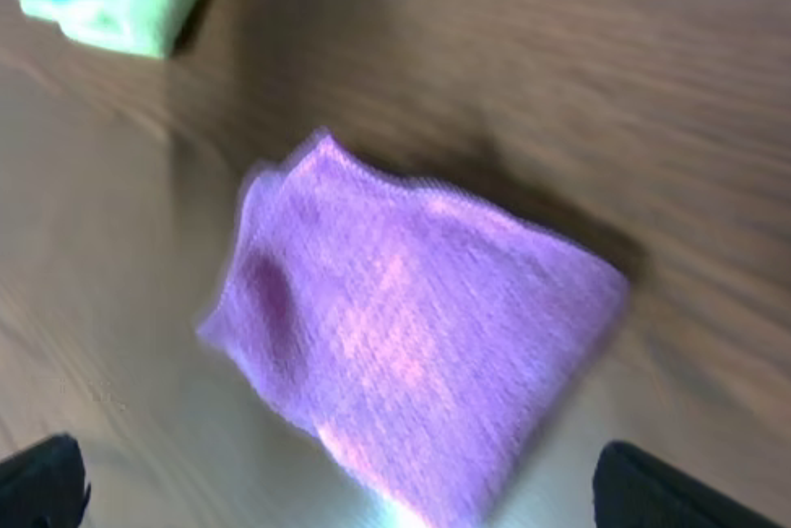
Question: The cloth at pixel <411, 317> — how wide is it in reality? Tell me briefly.
Answer: I'd say 0.146 meters.

Question: What's the camera's distance to the cloth at pixel <411, 317>? Tell me briefly.
Answer: 0.200 meters, roughly.

